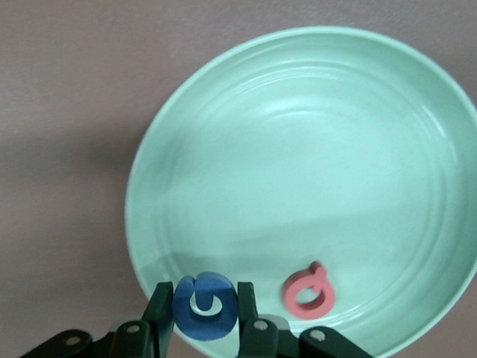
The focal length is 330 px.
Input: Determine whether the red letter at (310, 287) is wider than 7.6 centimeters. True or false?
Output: False
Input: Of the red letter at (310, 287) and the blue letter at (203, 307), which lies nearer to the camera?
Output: The blue letter
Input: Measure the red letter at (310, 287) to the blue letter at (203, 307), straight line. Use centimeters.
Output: 8.5 centimeters
